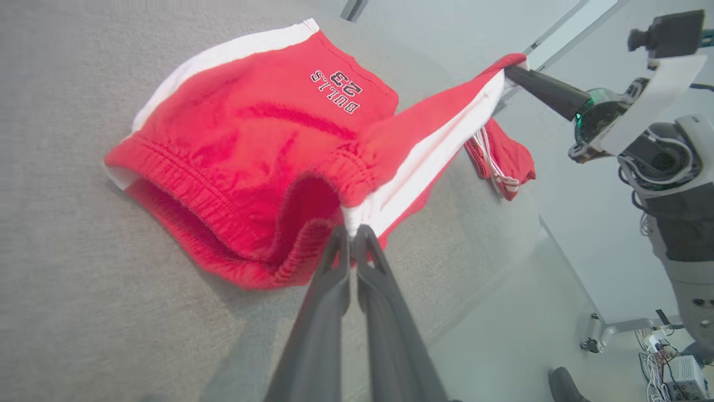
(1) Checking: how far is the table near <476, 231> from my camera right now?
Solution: Approx. 15.9 inches.
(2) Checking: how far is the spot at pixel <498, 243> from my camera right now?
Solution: Approx. 17.0 inches.
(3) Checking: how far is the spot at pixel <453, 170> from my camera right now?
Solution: Approx. 17.2 inches.
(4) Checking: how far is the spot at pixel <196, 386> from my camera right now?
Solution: Approx. 5.6 inches.
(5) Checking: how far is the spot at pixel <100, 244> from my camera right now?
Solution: Approx. 5.5 inches.
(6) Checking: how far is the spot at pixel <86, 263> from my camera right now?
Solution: Approx. 5.2 inches.
